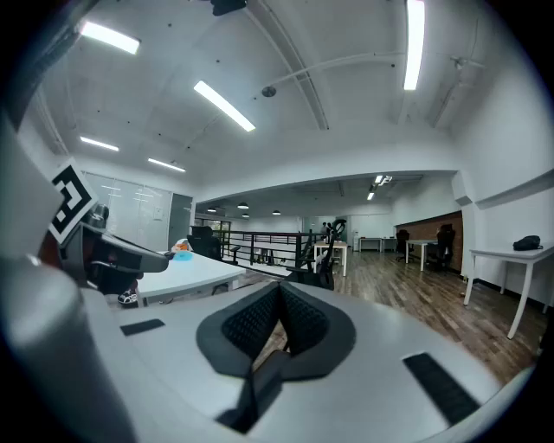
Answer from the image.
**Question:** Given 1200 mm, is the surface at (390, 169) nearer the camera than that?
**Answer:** No

